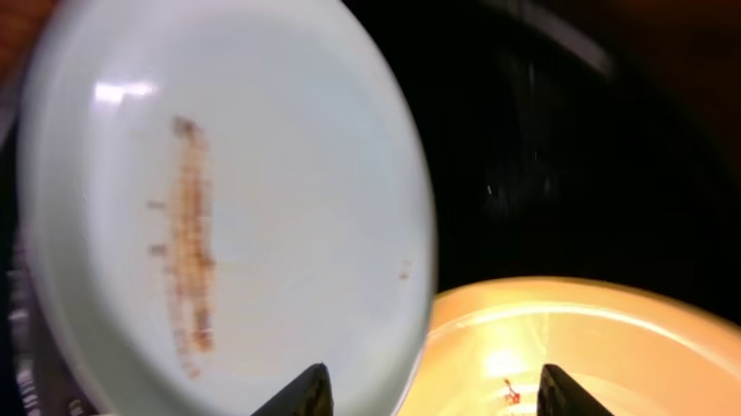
Q1. Pushing the back mint plate at <217, 232> from its left side in the image, would it travel toward the edge or the middle of the photo?
A1. the middle

Q2. Would turning the camera to the right make the back mint plate at <217, 232> drift toward the edge of the frame?
A2. yes

